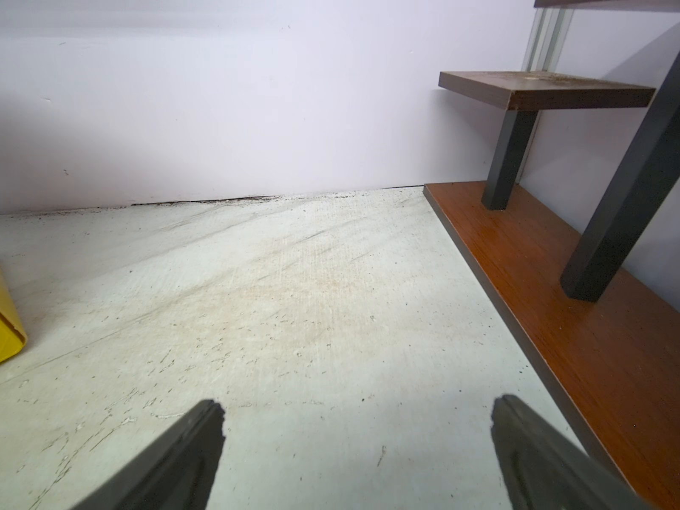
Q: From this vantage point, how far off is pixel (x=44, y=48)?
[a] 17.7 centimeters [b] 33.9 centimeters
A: [b]
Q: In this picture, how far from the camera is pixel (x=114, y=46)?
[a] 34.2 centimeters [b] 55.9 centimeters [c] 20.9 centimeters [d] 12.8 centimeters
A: [a]
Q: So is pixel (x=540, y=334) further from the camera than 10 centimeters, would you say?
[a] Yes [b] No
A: [a]
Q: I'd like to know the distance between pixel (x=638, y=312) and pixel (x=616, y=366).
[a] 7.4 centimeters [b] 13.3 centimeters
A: [a]
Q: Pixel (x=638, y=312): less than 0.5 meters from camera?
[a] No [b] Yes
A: [b]
